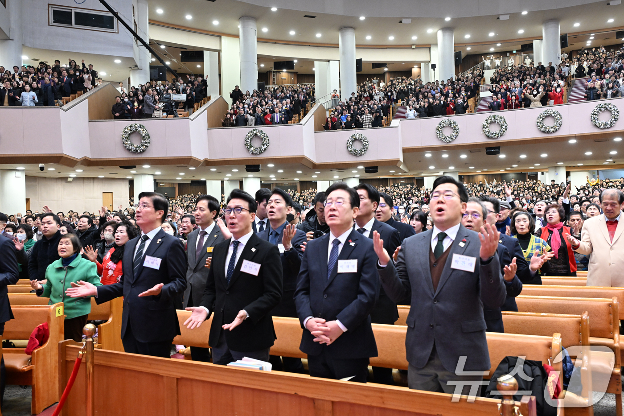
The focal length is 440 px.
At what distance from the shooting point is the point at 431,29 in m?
21.4

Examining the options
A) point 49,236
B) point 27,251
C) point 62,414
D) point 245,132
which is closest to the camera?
point 62,414

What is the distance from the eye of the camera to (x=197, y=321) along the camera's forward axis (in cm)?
232

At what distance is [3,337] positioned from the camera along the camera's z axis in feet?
12.2

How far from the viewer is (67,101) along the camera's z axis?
1270 centimetres

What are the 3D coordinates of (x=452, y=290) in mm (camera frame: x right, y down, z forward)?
(644, 381, 2010)

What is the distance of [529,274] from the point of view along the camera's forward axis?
2939mm

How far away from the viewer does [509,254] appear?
2.70 meters

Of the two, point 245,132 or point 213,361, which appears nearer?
point 213,361

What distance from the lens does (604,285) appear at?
3979 mm

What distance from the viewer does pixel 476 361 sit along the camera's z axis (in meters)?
1.96

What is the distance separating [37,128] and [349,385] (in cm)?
1221

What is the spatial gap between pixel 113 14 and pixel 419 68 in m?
19.5

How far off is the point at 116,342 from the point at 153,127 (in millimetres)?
10363

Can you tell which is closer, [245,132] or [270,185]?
[245,132]

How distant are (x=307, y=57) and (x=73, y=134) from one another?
46.7ft

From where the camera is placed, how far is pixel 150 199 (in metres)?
3.00

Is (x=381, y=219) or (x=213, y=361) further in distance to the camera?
(x=381, y=219)

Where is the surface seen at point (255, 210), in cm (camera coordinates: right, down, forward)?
(-36, 1, 277)

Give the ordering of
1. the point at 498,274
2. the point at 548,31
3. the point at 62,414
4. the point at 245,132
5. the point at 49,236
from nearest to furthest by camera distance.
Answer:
the point at 498,274 < the point at 62,414 < the point at 49,236 < the point at 245,132 < the point at 548,31

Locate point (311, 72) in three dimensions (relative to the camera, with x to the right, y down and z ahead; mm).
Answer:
(-15, -9047, 29203)

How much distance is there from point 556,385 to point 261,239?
1.66 m

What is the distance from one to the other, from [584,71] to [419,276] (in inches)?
736
